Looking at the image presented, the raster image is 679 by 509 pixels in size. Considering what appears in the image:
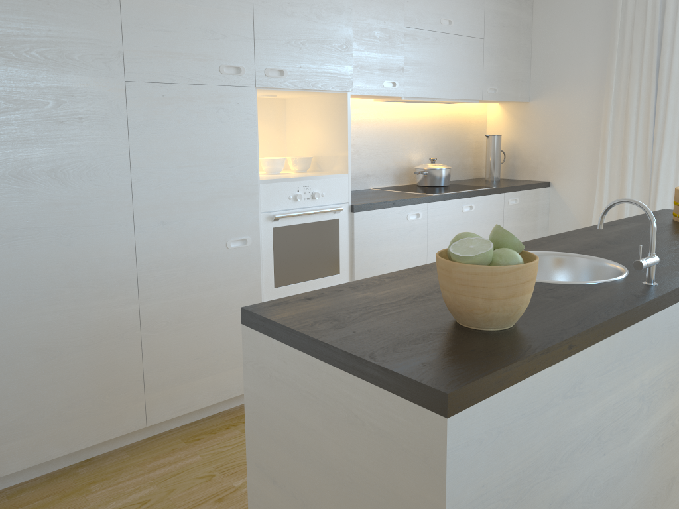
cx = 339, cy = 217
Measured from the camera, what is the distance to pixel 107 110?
89.4 inches

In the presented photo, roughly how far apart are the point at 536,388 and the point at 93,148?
1854mm

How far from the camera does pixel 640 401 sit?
139cm

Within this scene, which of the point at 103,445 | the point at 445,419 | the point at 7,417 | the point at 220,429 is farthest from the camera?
the point at 220,429

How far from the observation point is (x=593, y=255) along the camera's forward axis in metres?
1.85

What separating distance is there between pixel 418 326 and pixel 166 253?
1574 mm

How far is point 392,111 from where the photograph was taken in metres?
4.11

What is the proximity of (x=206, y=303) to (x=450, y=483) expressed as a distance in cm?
188

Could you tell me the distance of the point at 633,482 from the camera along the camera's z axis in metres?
1.41

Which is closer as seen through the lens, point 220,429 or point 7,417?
point 7,417

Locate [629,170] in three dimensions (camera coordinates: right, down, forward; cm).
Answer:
(192, -31, 389)

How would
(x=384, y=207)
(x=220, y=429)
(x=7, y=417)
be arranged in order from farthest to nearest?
(x=384, y=207) → (x=220, y=429) → (x=7, y=417)

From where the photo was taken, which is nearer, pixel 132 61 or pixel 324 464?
pixel 324 464

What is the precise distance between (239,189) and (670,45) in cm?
285

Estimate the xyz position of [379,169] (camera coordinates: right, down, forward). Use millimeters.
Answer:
(279, -330, 4082)

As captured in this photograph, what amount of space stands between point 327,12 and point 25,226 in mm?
1695

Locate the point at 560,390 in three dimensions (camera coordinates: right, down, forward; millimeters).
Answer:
(424, 332, 1125)

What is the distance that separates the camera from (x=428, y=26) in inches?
145

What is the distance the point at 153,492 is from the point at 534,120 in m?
3.63

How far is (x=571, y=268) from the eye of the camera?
1853 millimetres

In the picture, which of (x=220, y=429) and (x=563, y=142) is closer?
(x=220, y=429)

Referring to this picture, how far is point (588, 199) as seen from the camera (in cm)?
423

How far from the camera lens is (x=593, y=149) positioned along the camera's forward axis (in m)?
4.17
